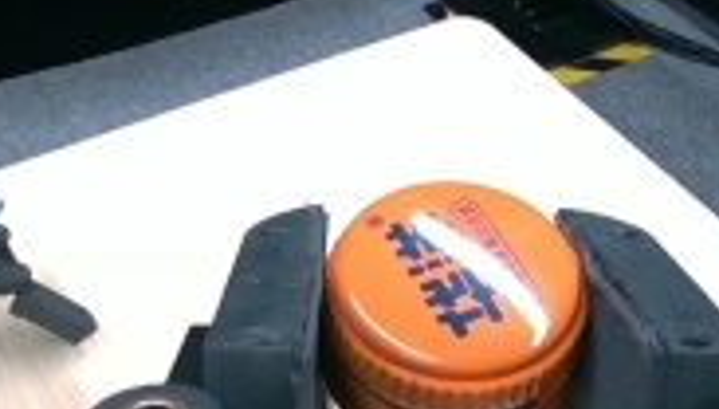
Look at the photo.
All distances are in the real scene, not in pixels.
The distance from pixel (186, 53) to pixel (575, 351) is 4.8 feet.
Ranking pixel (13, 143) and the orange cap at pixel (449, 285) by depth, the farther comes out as pixel (13, 143).
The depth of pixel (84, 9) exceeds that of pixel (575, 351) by 3.7 feet.
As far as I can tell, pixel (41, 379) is 1.4 feet from the camera.
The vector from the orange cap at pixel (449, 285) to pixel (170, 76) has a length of 4.6 feet.
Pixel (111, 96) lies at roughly 4.6 feet from the camera.
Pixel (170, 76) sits 4.7 feet from the camera.
